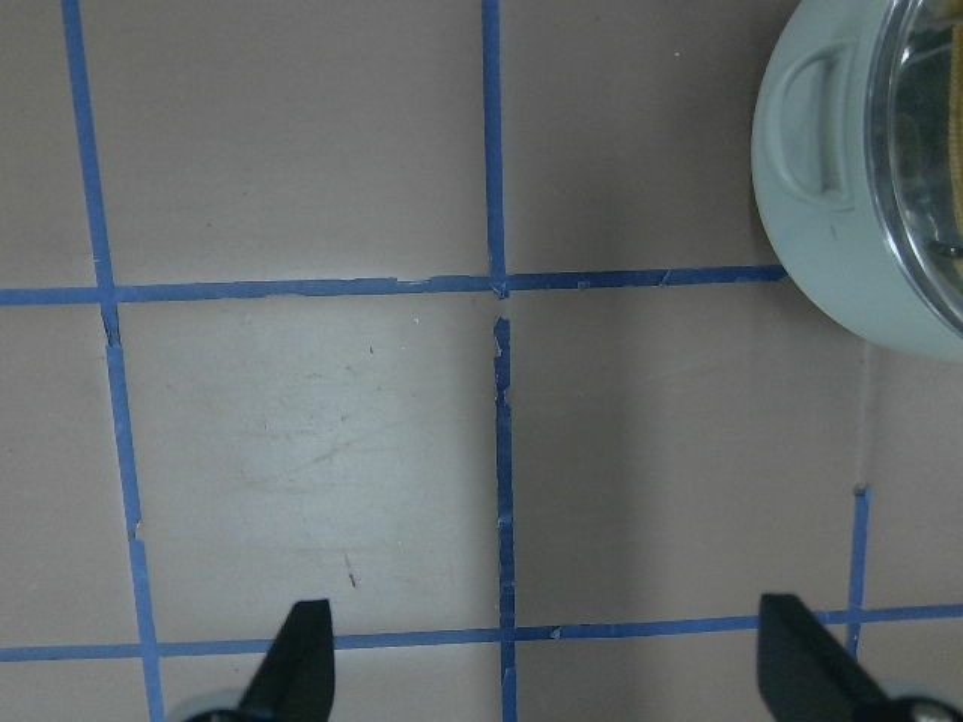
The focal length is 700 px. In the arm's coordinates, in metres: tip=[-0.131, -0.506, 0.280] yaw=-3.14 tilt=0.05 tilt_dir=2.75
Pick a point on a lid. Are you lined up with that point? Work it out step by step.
Lid: pixel (935, 56)
Going straight down, the gripper lands at: (488, 394)
Gap right in the picture ≈ 0.248 m
Gap up in the picture ≈ 0.192 m
Picture right, in the arm's axes = (cos(yaw), sin(yaw)) = (cos(-3.14), sin(-3.14)) = (-1.000, -0.002)
Picture up, in the arm's axes = (-sin(yaw), cos(yaw)) = (0.002, -1.000)
Move = gap right × picture right + gap up × picture up = 0.248 × (-1.000, -0.002) + 0.192 × (0.002, -1.000) = (-0.248, -0.192) m
Goal = tip + move = (-0.131, -0.506) + (-0.248, -0.192) = (-0.379, -0.698) m
Distance to move = √((-0.248)² + (-0.192)²) = 0.314 m
Lined up (within 0.02 m)? 0.314 ≥ 0.02, so no
